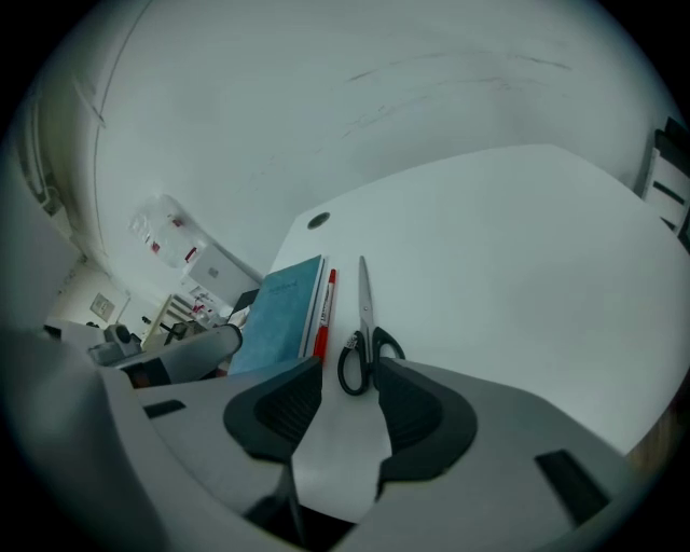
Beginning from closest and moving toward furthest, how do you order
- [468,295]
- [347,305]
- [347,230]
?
[468,295] → [347,305] → [347,230]

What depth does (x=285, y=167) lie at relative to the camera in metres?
0.579

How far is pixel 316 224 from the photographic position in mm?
399

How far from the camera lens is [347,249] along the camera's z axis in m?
0.278

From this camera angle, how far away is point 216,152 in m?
0.502

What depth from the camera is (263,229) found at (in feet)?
2.694

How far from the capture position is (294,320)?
209 mm

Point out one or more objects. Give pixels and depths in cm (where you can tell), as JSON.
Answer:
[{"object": "blue notebook", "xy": [278, 313], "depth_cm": 23.4}, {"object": "red pen", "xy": [323, 313], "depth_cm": 20.3}, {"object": "white desk", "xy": [518, 268]}]

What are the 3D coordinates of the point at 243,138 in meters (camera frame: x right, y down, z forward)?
(-0.418, -0.561, 0.476)

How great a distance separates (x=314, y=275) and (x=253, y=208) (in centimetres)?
72.2

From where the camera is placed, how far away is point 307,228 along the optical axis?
41.0cm

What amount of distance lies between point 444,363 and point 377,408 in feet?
0.229

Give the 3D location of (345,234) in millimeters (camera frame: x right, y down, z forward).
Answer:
(-1, -82, 311)

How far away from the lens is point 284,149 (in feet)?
1.717

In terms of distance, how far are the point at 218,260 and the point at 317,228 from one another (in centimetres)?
94.4

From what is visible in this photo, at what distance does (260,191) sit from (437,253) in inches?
31.11

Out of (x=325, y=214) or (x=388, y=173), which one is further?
(x=388, y=173)

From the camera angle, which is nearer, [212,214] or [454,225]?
[454,225]
